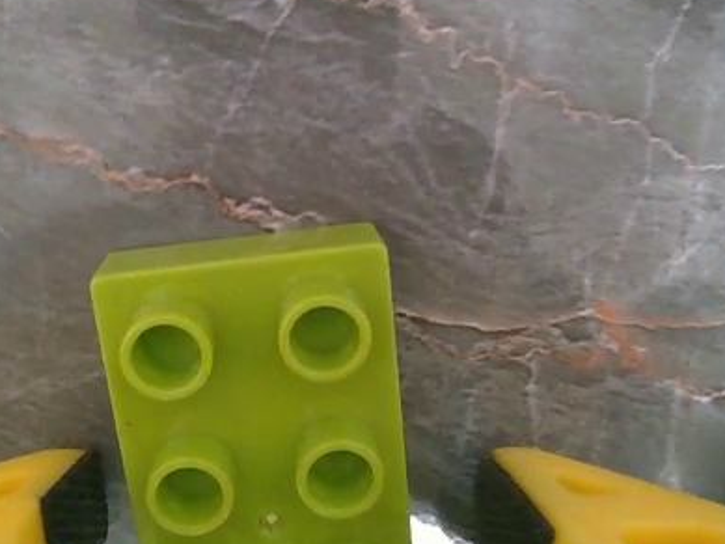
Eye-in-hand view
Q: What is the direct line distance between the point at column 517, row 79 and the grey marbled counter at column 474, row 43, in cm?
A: 0.6 cm
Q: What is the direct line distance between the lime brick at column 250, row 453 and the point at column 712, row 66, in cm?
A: 6.7 cm
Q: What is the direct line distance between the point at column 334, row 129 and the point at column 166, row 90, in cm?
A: 1.9 cm
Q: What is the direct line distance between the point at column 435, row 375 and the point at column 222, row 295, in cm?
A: 3.0 cm
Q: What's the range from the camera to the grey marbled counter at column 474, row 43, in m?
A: 0.081 m
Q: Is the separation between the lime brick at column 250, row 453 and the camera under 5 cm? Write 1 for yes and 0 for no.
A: 0
